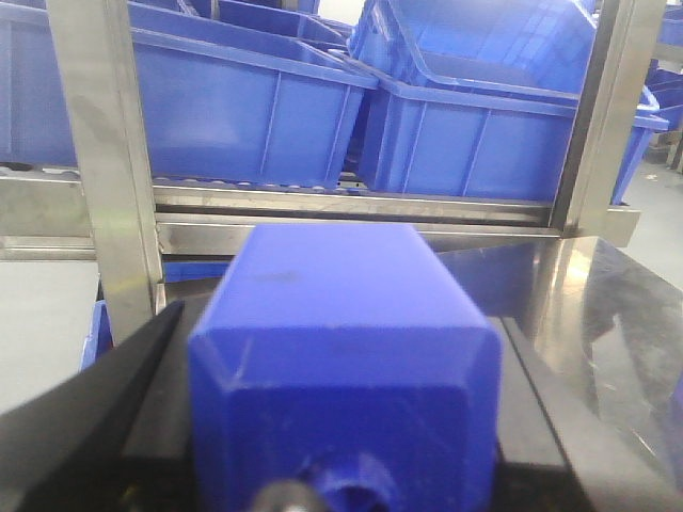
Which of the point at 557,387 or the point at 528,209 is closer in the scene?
the point at 557,387

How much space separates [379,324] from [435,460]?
0.019 m

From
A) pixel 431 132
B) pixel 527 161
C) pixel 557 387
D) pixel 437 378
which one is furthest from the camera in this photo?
pixel 527 161

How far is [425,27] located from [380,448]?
100.2 centimetres

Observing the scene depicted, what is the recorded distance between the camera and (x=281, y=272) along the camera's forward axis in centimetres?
9.7

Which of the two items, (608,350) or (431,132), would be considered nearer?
(608,350)

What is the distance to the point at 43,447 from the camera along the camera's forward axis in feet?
0.209

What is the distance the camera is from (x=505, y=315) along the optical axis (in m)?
0.575

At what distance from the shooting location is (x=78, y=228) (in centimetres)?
59.5

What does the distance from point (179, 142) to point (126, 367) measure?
1.990 ft

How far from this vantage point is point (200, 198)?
2.066 ft

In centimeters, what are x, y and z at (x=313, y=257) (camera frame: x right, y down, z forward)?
(-0.2, 0.5, 10.6)

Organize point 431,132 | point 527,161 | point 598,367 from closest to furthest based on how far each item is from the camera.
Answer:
point 598,367, point 431,132, point 527,161

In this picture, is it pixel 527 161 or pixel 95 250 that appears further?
pixel 527 161

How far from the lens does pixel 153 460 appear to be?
72 millimetres

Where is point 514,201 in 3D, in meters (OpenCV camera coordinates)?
(0.286, -0.046, 0.795)

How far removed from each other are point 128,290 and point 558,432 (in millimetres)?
576

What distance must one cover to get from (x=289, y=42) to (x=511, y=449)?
3.062 feet

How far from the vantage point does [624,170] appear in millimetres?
847

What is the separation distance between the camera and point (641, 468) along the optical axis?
69 millimetres

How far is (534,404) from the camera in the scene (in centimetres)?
8.4

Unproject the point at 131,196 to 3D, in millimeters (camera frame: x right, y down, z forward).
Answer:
(-201, -36, 552)

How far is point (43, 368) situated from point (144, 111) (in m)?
1.222
